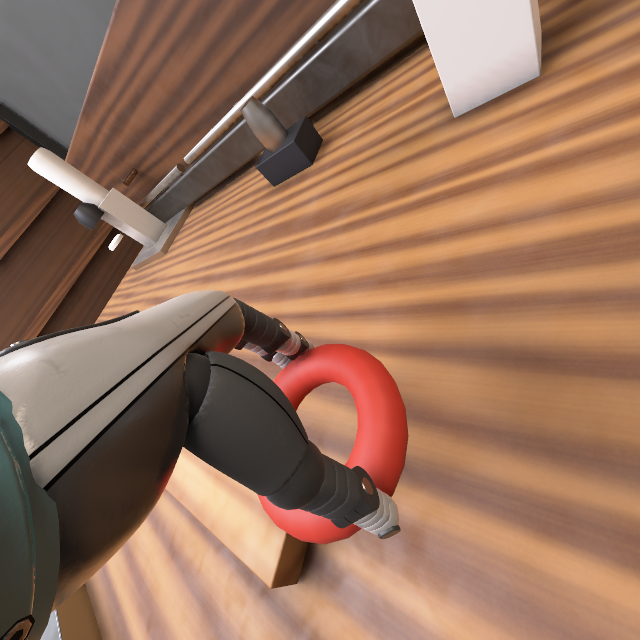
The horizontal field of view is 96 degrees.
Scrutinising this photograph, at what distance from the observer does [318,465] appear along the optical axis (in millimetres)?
96

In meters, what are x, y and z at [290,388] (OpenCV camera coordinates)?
(-0.020, 0.047, 0.197)

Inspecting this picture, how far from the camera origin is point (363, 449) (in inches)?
5.50

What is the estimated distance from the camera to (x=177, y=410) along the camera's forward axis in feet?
0.222

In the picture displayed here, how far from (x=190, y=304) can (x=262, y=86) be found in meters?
0.775

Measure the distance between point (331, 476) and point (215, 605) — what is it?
0.918 feet

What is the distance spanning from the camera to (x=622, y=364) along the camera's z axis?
0.552 feet

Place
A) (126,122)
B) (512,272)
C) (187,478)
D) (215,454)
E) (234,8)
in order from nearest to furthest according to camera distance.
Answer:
(215,454)
(512,272)
(187,478)
(234,8)
(126,122)

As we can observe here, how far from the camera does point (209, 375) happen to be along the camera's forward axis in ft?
0.267

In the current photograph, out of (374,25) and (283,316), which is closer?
(283,316)

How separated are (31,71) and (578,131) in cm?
244.7

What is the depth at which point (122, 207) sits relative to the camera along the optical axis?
1.145 meters

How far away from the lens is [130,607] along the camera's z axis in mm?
332

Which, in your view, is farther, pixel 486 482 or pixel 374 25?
pixel 374 25

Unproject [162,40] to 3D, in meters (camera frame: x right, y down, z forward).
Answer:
(-0.403, -0.715, 0.741)

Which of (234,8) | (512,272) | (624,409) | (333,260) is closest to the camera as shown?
(624,409)

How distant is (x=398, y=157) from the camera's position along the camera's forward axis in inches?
16.35

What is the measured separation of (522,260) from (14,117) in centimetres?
289.2

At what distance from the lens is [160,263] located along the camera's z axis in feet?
3.614

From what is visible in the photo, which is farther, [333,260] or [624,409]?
[333,260]

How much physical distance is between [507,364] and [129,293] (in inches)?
54.31

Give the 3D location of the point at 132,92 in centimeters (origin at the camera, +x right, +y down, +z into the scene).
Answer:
(-58.3, -70.7, 90.0)

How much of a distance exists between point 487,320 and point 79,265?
8.587 feet
